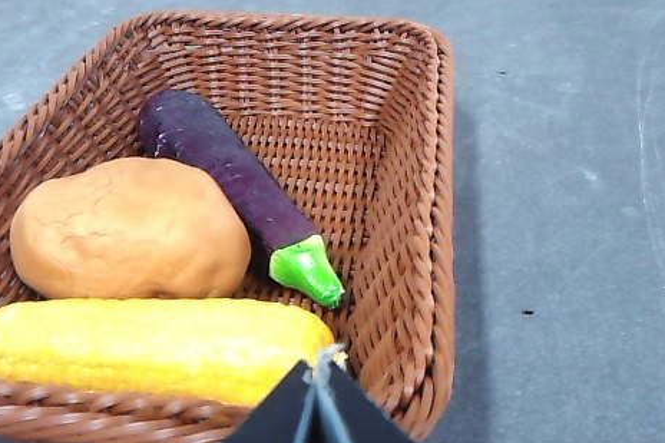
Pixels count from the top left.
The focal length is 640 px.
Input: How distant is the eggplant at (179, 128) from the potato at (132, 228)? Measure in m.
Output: 0.093 metres
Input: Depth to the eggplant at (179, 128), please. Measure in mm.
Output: 311 millimetres
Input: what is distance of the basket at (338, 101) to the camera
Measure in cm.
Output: 38.8 centimetres
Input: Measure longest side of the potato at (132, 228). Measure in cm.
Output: 8.6 centimetres
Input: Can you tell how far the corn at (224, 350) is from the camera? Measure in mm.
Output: 210 millimetres
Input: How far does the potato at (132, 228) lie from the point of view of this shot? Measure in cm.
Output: 23.3 centimetres
